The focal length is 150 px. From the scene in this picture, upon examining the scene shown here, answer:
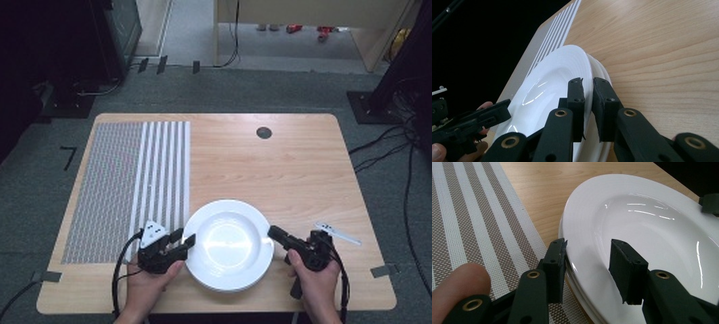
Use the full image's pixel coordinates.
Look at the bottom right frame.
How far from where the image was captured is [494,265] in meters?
0.134

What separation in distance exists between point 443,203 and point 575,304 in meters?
0.174

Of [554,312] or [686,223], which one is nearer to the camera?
[554,312]

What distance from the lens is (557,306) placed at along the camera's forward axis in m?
0.128

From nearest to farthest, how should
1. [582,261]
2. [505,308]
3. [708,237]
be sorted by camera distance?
[505,308] < [582,261] < [708,237]

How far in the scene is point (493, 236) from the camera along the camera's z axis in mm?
150

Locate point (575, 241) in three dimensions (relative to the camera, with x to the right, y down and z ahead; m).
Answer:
(0.000, -0.001, 0.100)

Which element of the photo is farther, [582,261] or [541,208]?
[541,208]

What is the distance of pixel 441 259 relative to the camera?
0.403 ft

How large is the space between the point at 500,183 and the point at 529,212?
0.066m

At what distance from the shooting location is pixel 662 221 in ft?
0.639

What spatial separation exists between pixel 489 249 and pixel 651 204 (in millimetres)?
197

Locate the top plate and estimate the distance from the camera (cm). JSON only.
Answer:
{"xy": [642, 219], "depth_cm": 19.4}

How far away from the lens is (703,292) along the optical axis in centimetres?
16.5

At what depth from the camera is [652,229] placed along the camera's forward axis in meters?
0.192

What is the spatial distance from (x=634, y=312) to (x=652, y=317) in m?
0.020

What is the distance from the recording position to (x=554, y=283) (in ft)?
0.240

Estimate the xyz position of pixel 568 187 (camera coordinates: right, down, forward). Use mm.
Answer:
(-11, -94, 247)
